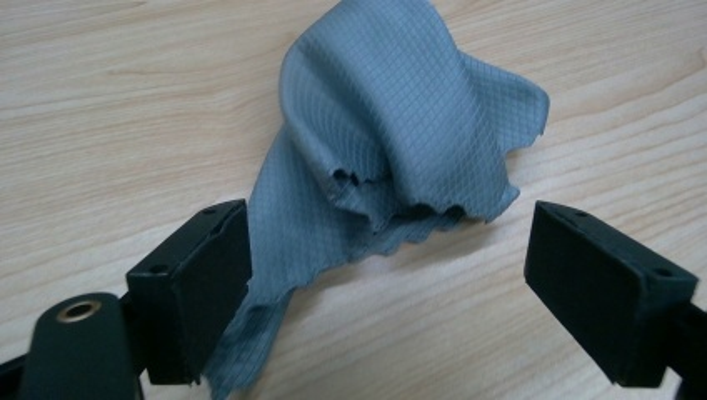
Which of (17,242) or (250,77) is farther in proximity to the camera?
(250,77)

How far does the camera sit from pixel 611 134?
0.585 ft

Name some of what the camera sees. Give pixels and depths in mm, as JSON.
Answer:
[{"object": "crumpled grey-blue grid-weave cloth", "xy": [392, 157], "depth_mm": 125}]

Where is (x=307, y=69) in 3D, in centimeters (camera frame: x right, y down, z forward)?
(-1.7, -5.0, 13.8)

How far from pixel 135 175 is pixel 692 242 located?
0.763 feet

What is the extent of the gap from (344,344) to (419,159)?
0.222ft

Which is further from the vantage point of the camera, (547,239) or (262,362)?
(262,362)

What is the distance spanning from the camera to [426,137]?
4.95 inches

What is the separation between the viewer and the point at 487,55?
20.5cm

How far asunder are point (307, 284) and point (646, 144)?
0.579 feet

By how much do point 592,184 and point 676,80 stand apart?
0.330 ft

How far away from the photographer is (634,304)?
0.205 ft

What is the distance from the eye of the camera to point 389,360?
0.389 ft

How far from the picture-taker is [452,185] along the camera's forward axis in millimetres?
127

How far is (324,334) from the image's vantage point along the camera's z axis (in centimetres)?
12.2

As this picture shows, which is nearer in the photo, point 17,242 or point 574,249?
point 574,249

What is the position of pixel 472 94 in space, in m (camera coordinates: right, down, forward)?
(0.045, -0.039, 0.134)

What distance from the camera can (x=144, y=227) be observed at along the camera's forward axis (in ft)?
0.457
